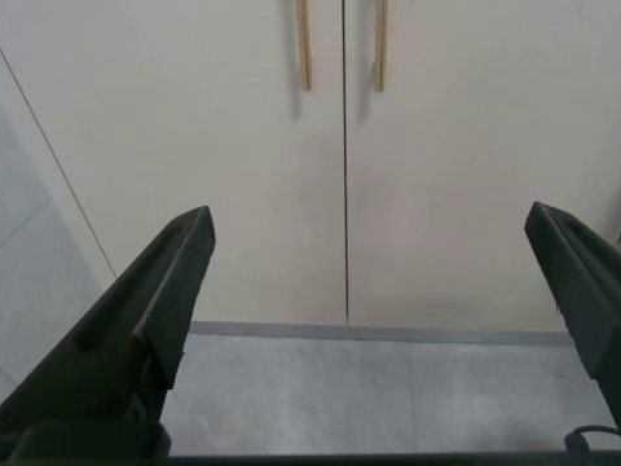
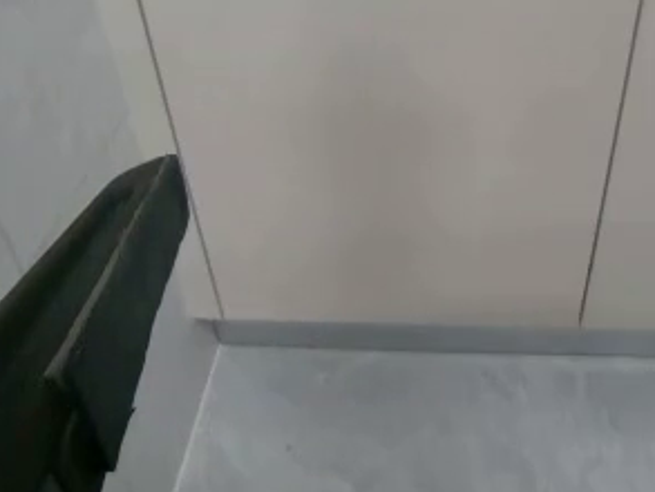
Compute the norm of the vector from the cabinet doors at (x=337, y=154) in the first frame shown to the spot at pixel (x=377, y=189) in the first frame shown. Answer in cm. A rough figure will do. Around 8 centimetres
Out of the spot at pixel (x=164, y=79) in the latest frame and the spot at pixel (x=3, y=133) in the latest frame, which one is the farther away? The spot at pixel (x=164, y=79) in the latest frame
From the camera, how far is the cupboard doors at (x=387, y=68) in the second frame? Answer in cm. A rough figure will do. Around 63 centimetres
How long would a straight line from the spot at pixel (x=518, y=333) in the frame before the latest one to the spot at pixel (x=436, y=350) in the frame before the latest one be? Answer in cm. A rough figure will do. Around 18 centimetres
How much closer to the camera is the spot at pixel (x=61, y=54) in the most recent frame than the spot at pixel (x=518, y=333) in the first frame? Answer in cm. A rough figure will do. 28 centimetres
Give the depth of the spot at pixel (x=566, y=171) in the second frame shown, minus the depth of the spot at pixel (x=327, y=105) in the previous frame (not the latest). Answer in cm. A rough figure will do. 15 centimetres
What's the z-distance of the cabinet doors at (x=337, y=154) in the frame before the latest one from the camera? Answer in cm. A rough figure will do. Around 58 centimetres
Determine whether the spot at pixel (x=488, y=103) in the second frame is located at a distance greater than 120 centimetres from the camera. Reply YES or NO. NO
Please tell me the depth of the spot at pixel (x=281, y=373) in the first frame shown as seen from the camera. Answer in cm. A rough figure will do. Around 85 centimetres
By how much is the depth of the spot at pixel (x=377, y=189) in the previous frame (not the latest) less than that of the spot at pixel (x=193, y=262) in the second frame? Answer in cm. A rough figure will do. 21 centimetres
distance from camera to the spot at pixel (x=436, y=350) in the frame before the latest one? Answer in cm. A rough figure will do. Around 87 centimetres
